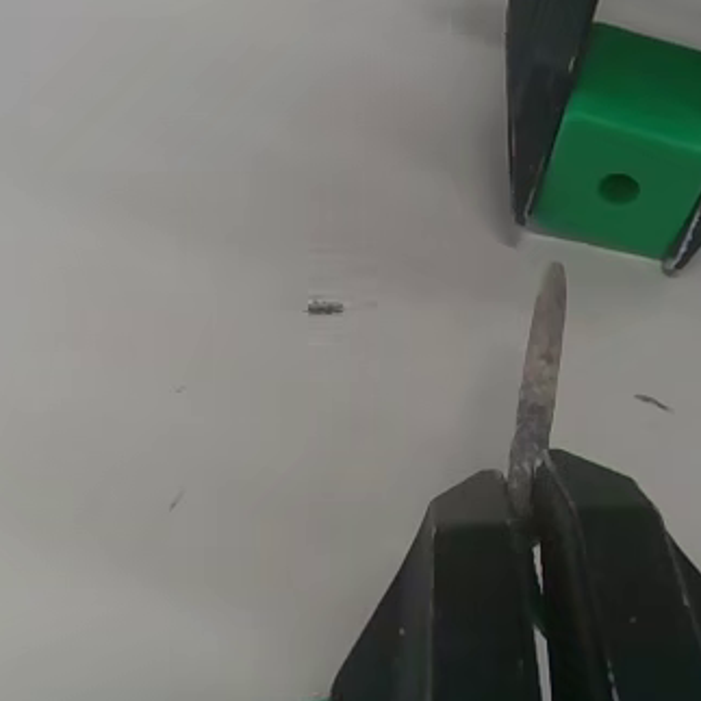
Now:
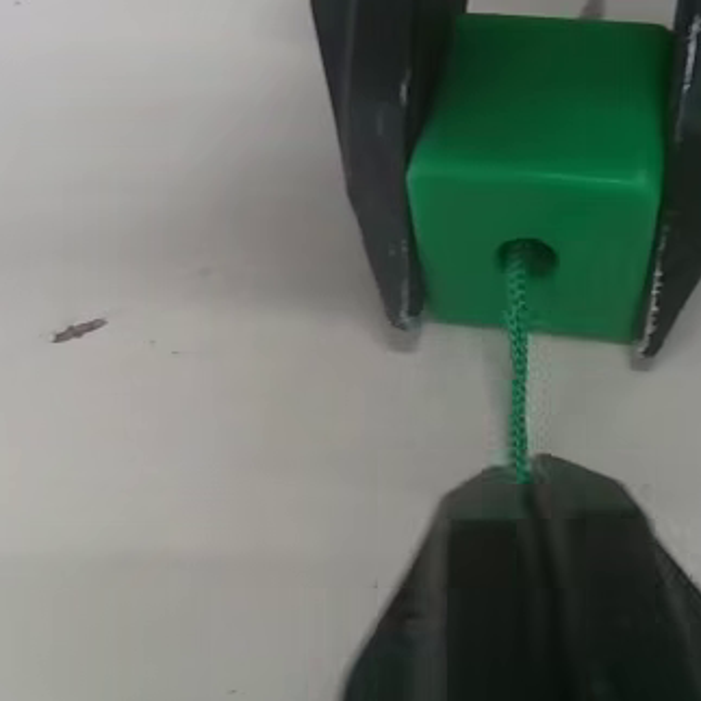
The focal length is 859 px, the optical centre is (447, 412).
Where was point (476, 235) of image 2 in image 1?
moved
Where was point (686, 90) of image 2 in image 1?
moved
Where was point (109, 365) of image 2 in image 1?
[340, 289]
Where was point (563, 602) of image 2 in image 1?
on the gripper
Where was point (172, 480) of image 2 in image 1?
[367, 385]
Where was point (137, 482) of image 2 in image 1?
[342, 379]
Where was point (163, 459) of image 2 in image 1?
[365, 368]
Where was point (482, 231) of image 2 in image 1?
moved
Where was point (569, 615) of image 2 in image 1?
on the gripper
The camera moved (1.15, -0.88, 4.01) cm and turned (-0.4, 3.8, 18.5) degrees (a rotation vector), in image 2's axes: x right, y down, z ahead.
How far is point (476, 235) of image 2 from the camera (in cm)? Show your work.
In image 1: it moved, so can't triangulate
Depth ≈ 10.7 cm
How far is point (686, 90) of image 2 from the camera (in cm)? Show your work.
In image 1: it moved, so can't triangulate
Depth ≈ 9.2 cm
